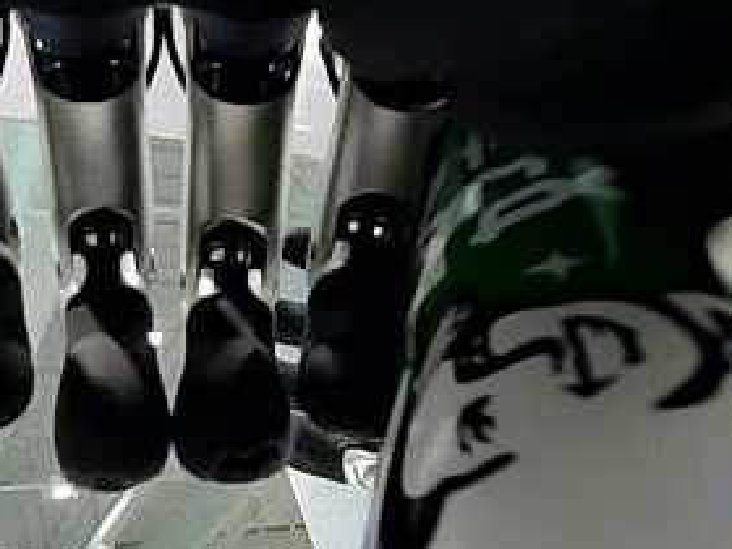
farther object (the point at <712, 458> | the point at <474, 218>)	the point at <474, 218>
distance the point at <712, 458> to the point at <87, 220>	10.4 cm
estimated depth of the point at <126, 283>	13.4 cm
